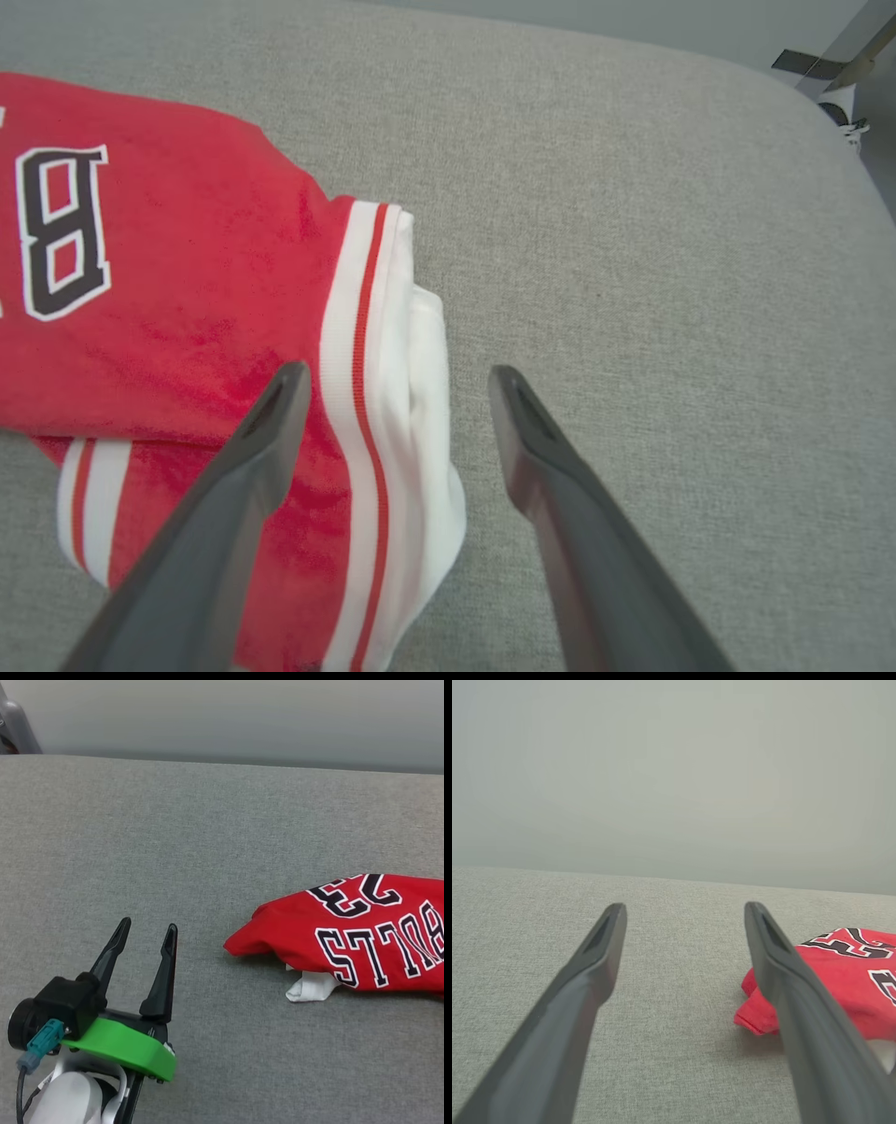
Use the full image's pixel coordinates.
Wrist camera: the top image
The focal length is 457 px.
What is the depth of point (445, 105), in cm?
24.3
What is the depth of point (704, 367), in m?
0.185
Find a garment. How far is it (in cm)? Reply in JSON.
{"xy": [113, 299], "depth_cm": 14.2}
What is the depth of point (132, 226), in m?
0.153
